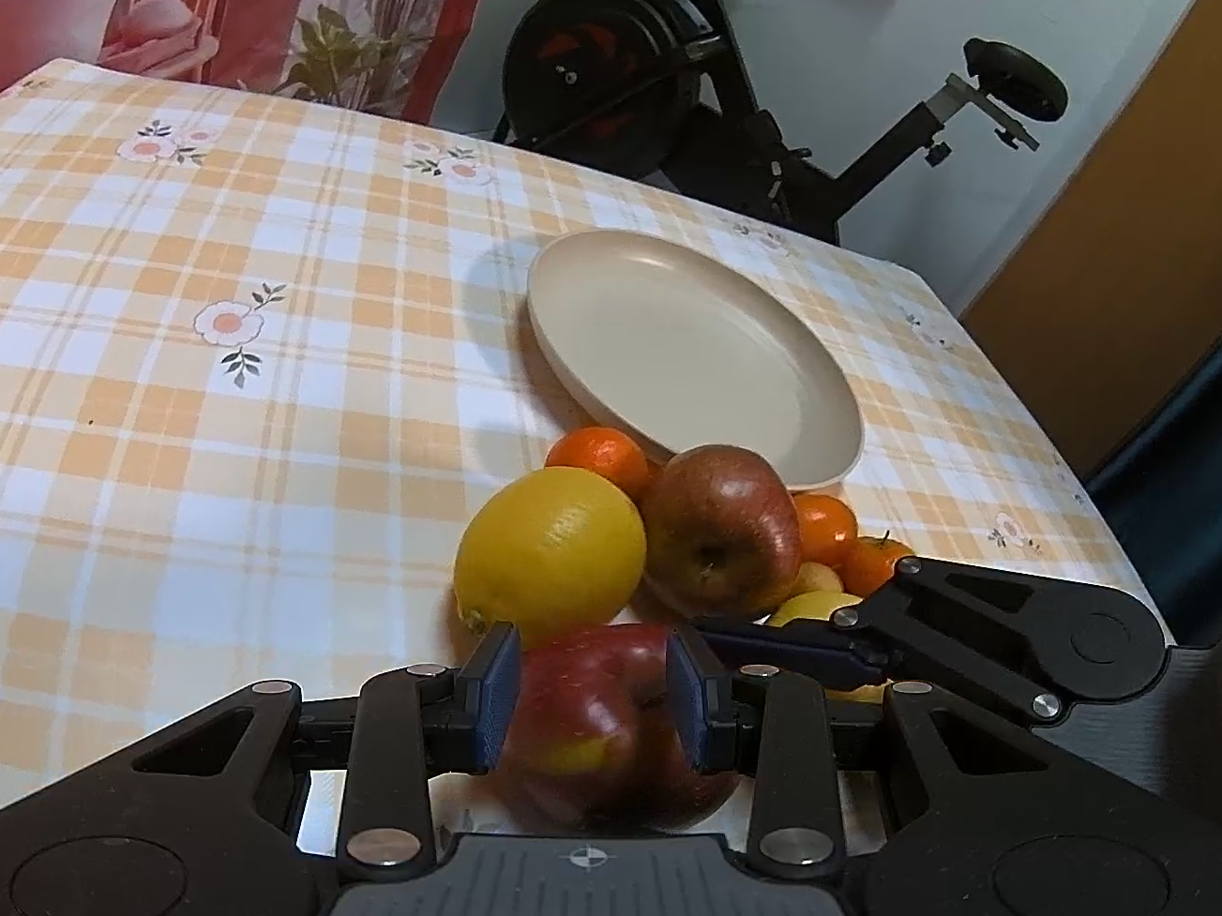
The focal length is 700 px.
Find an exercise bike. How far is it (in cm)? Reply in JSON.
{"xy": [606, 61], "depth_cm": 127.4}
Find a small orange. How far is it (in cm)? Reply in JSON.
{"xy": [825, 522], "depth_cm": 29.1}
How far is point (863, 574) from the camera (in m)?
0.274
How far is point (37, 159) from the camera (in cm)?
28.3
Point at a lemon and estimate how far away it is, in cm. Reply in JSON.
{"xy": [549, 561], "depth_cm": 19.9}
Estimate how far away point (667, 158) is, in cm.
139.1
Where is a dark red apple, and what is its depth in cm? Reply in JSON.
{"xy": [591, 756], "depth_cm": 14.3}
